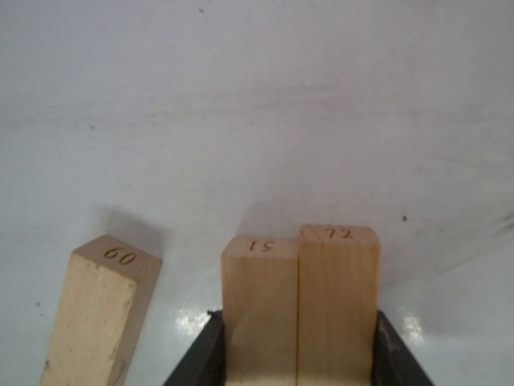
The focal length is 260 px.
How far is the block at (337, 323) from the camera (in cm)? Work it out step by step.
True size ≈ 2.4 cm
Endpoints: (298, 323), (375, 324)
Apparent size = √((375 - 298)² + (324 - 323)²) = 77 px
Depth = focal length × true size / apparent size = 260 × 2.4 / 77 = 8.1 cm
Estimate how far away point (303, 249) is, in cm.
8.1
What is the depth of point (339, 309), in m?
0.083
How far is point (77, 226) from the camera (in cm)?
10.1
